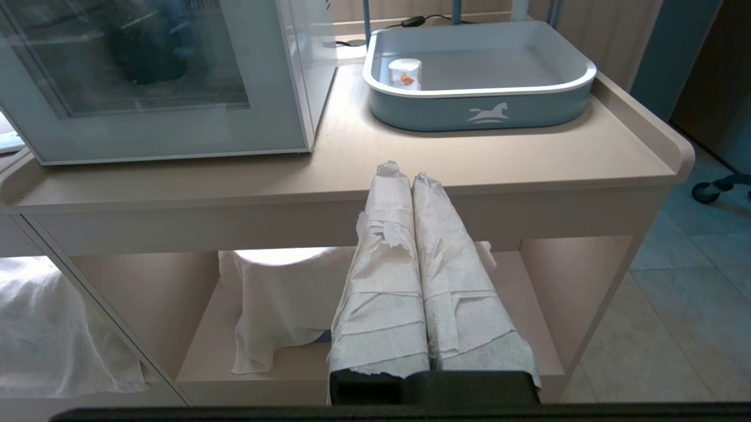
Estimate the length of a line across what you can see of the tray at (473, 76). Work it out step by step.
Actual size ≈ 32.6 cm
Opposite edges: (366, 81), (596, 71)
Size in the image = √((596 − 366)² + (81 − 71)²) = 230 px
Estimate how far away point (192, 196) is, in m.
0.469
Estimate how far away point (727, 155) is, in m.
1.818
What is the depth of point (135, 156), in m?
0.513
